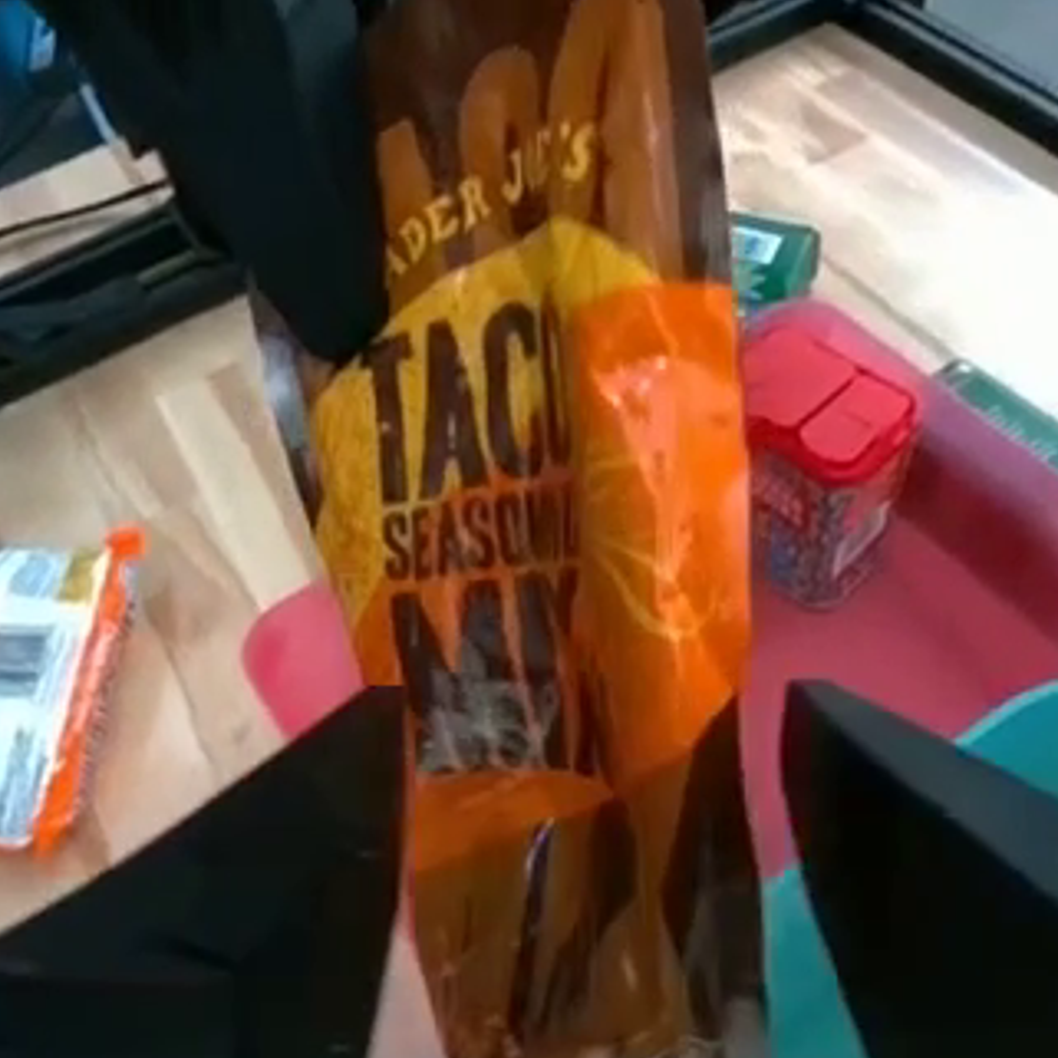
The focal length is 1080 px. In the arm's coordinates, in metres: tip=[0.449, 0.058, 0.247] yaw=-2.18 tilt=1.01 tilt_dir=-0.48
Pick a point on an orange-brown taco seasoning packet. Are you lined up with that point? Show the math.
Orange-brown taco seasoning packet: pixel (538, 535)
Going straight down, the gripper lands at: (621, 745)
Error right in the picture ≈ -0.005 m
Error up in the picture ≈ 0.015 m
Picture right, in the arm's axes = (cos(yaw), sin(yaw)) = (cos(-2.18), sin(-2.18)) = (-0.572, -0.820)
Picture up, in the arm's axes = (-sin(yaw), cos(yaw)) = (0.820, -0.572)
Move = error right × picture right + error up × picture up = -0.005 × (-0.572, -0.820) + 0.015 × (0.820, -0.572) = (0.015, -0.004) m
Goal = tip + move = (0.449, 0.058) + (0.015, -0.004) = (0.464, 0.054) m
Distance to move = √(0.015² + (-0.004)²) = 0.016 m
Lined up (within 0.02 m)? 0.016 < 0.02, so yes
